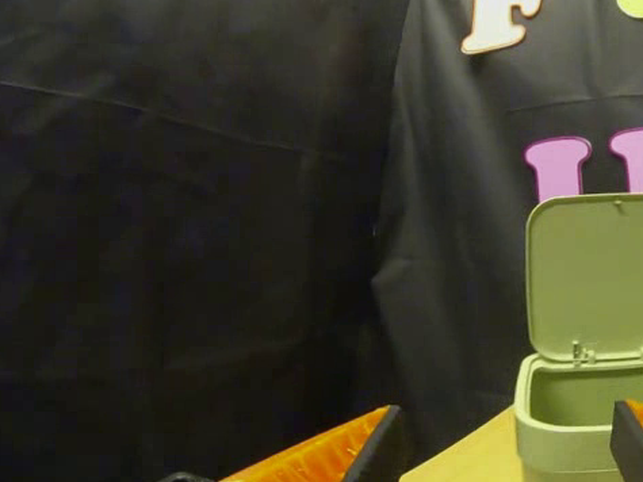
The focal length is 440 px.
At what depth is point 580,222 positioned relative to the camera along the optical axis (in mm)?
364

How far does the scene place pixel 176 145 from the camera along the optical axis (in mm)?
603

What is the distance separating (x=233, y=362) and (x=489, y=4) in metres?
1.014

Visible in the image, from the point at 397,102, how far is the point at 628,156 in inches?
22.84

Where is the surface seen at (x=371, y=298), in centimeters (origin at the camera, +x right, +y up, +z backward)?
(11.3, -15.2, -100.7)

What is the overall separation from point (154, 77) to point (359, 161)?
1.678 ft

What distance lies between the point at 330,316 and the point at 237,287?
25.3 centimetres

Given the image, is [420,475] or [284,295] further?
[284,295]

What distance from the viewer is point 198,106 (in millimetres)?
619

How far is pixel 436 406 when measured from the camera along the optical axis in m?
1.033

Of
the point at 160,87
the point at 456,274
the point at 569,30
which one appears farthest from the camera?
the point at 456,274

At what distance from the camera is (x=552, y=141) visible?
74.0cm

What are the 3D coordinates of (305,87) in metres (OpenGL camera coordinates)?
(-0.049, 0.320, -0.780)

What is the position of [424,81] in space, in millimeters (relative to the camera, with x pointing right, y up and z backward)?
(233, 450, -994)

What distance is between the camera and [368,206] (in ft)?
3.201

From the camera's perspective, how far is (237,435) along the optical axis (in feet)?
2.239

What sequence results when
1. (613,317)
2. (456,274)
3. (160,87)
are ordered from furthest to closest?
(456,274) > (160,87) > (613,317)

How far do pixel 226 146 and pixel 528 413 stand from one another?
0.585 m

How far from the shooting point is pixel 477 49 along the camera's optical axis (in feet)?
2.846

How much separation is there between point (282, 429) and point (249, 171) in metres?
0.522

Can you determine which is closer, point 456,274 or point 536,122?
point 536,122

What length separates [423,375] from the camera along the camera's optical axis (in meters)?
1.029

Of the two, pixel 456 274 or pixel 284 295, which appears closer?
pixel 284 295
